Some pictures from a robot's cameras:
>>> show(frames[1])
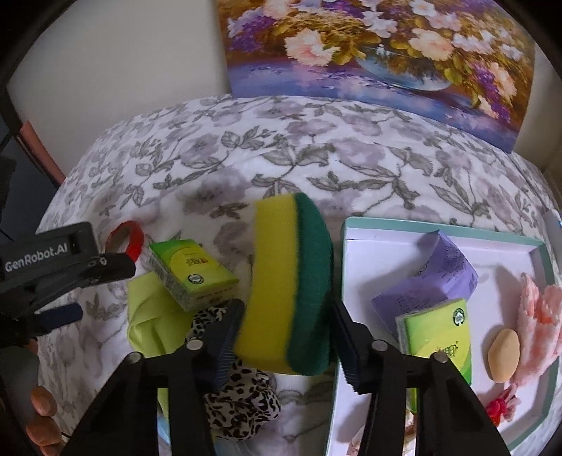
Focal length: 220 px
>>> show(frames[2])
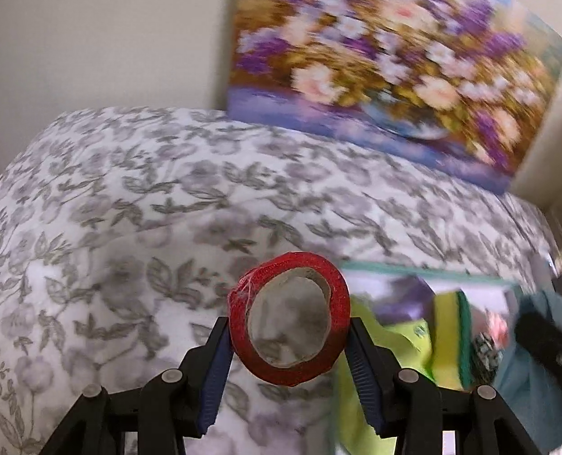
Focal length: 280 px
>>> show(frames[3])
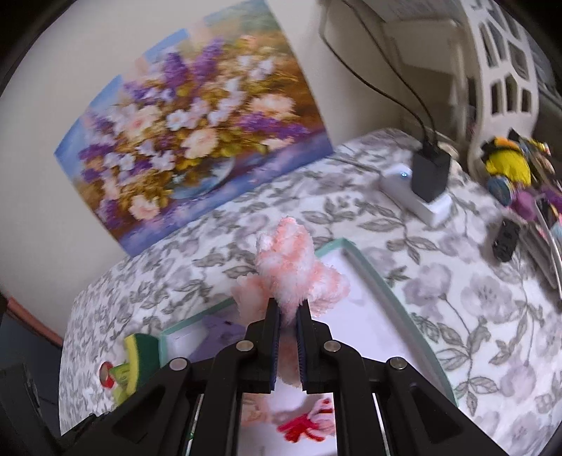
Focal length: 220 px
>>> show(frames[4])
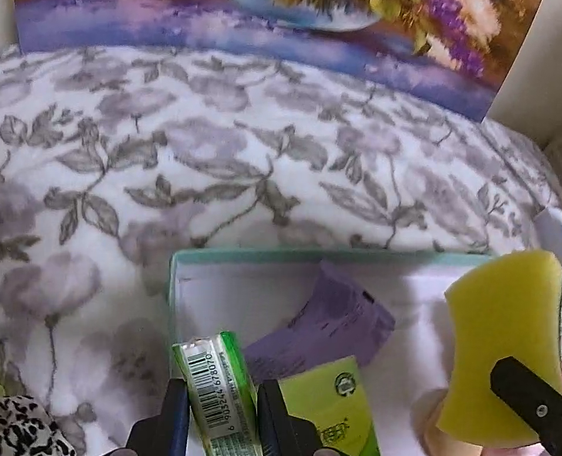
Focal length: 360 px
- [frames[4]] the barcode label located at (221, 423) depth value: 109 mm.
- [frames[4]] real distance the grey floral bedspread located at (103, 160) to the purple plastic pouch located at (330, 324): 187 mm.
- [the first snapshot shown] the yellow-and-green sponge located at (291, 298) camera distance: 99 mm.
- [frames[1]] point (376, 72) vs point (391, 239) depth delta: 72 mm.
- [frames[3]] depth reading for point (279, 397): 191 mm.
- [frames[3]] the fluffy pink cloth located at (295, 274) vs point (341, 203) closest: The fluffy pink cloth located at (295, 274).
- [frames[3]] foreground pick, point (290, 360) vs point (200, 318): Point (290, 360).
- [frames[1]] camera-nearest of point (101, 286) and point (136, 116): Point (101, 286).
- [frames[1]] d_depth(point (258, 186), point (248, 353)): 128 mm.
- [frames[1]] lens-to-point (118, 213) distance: 232 mm.
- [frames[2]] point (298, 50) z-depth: 385 mm.
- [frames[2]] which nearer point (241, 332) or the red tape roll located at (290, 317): Point (241, 332).
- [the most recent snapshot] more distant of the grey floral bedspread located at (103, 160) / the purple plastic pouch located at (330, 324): The grey floral bedspread.
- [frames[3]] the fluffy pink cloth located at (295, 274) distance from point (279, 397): 163 mm.
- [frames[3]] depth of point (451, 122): 457 mm.
